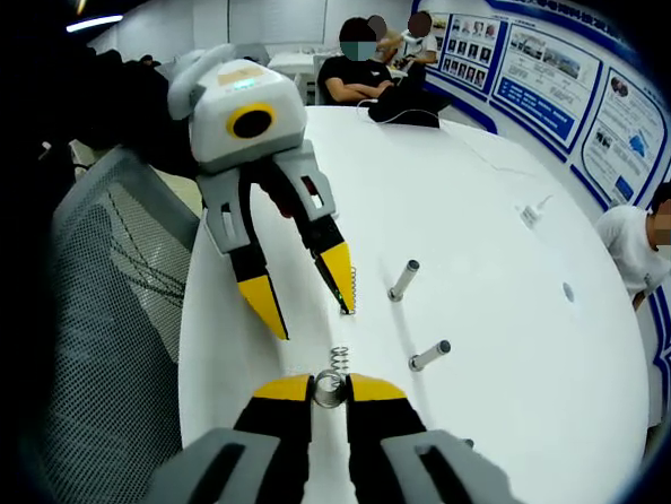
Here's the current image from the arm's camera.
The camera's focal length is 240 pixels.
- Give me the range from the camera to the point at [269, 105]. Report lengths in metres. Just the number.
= 0.106
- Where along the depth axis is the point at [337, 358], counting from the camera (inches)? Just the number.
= 7.9
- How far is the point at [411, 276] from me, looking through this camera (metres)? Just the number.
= 0.208
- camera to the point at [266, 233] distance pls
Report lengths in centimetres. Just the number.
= 28.6
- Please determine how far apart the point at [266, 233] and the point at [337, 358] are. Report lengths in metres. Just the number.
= 0.171
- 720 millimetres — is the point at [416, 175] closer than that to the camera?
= yes
